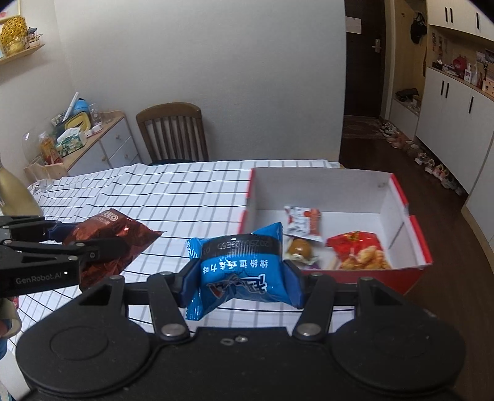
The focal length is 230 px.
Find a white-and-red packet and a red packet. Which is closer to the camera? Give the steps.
White-and-red packet: pixel (303, 221), depth ~ 40.3 cm
Red packet: pixel (355, 244), depth ~ 32.2 cm
Depths: 32.2 < 40.3
Answer: red packet
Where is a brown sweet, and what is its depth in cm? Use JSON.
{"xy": [299, 248], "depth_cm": 36.5}
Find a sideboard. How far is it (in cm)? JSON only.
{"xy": [93, 145], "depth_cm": 92.4}
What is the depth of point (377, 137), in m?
2.176
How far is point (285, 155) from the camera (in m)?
1.343
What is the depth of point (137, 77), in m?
1.028
